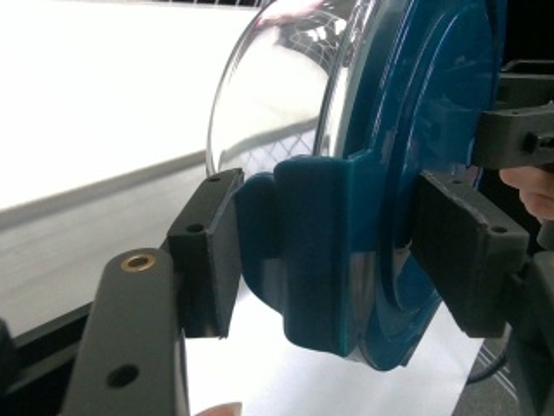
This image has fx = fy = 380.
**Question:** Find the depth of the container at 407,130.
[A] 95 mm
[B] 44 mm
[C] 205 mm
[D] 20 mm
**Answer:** [A]

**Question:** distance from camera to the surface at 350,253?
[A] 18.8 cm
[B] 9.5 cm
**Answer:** [B]

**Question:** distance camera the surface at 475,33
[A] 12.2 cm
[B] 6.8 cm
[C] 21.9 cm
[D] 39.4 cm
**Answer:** [A]

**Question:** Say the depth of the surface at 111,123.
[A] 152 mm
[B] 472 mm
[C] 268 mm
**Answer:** [B]

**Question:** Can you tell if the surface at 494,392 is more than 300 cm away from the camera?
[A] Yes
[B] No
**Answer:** [B]

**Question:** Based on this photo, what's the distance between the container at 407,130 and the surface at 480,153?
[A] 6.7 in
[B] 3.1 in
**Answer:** [B]

